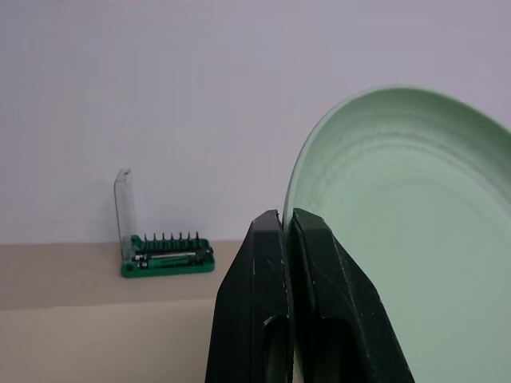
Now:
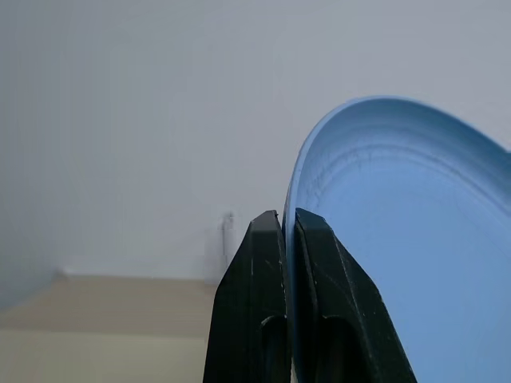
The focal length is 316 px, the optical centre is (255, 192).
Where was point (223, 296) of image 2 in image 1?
on the gripper
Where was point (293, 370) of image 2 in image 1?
on the gripper
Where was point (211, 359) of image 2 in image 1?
on the gripper
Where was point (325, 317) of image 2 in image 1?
on the gripper
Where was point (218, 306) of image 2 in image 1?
on the gripper
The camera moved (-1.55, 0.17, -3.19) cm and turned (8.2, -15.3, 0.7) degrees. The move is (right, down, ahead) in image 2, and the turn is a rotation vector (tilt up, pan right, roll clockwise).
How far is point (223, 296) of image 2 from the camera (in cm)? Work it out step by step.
Match in image 1: it moves with the camera, so can't triangulate
Depth by eye ~ 6.4 cm
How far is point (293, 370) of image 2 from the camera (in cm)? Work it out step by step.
Match in image 1: it moves with the camera, so can't triangulate
Depth by eye ~ 7.2 cm
